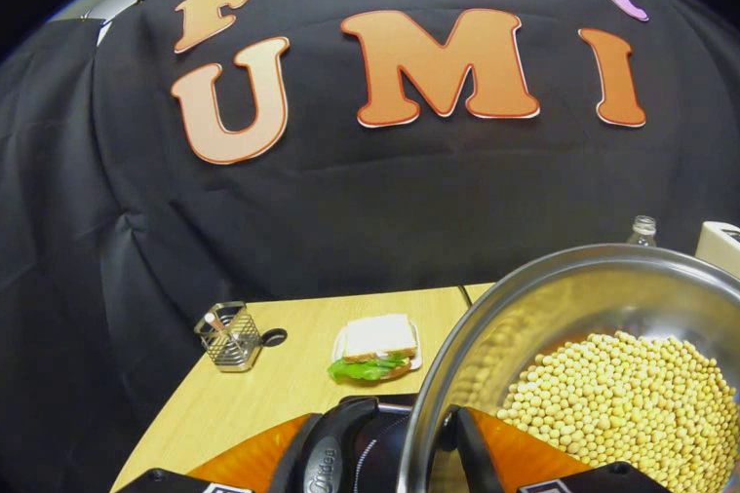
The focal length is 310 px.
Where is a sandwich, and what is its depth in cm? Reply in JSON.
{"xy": [377, 342], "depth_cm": 44.9}
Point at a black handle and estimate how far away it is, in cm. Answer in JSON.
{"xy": [326, 472], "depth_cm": 8.6}
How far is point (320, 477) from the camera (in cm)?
8.3
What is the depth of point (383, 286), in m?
0.740
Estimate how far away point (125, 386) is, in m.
0.534
